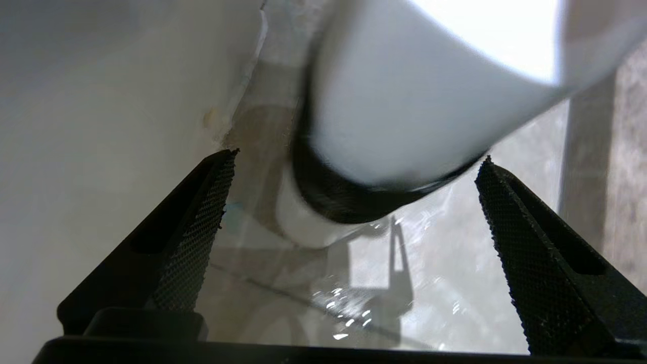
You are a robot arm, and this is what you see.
distance from camera to the spot at pixel [632, 104] (centimetres)	27.4
measured depth of the spot at pixel [231, 305] (centimetres)	20.9
depth reading for the spot at pixel [479, 262] (centimetres)	25.6
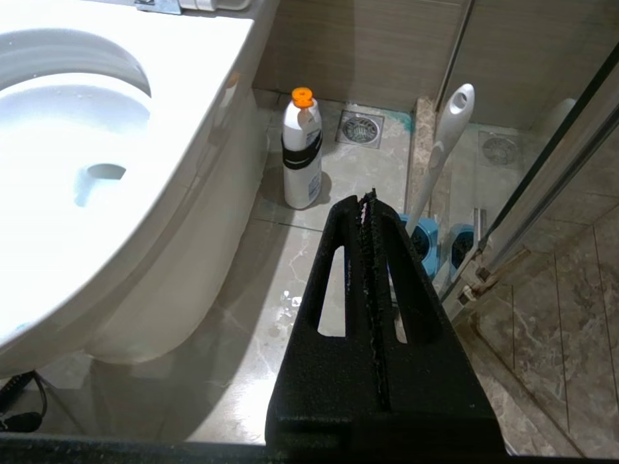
distance from camera to the spot at pixel [153, 38] (centimetres)	49.8
measured depth of the spot at pixel [54, 335] (centimetres)	36.5
depth reading for the spot at pixel [145, 99] (centimetres)	54.5
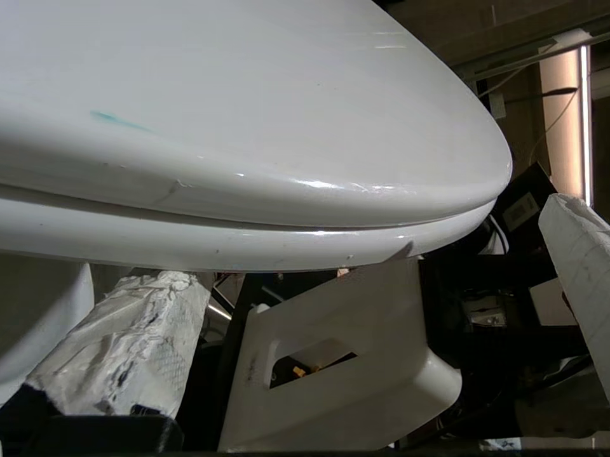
distance from camera to the spot at pixel [228, 420] (centimetres)	42.7
measured depth of the spot at pixel [366, 306] (centimetres)	38.5
depth reading for the spot at pixel [417, 368] (centimetres)	31.0
